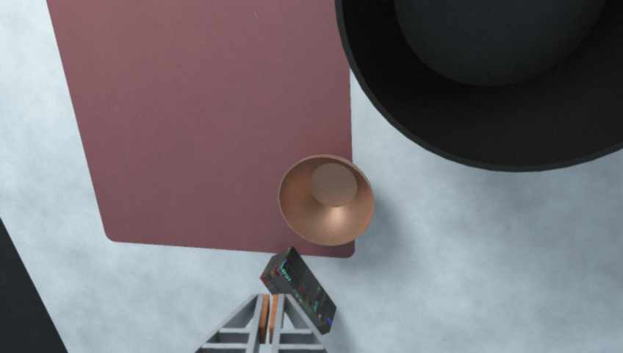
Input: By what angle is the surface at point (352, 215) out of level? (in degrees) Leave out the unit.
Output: 56
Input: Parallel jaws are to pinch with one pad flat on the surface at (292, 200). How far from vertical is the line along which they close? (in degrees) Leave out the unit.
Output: 62
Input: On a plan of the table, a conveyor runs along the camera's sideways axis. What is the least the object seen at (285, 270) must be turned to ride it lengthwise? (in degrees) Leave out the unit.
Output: 56
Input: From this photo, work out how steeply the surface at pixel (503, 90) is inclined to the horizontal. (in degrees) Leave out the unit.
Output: 78
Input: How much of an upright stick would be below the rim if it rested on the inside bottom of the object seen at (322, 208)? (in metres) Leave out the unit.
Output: 0.039
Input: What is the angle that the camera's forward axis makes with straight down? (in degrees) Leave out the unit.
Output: 26
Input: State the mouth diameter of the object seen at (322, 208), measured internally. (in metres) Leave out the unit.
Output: 0.088
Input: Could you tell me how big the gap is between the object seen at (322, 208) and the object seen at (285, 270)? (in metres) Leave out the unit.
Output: 0.045
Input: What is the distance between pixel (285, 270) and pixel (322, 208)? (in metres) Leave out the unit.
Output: 0.073
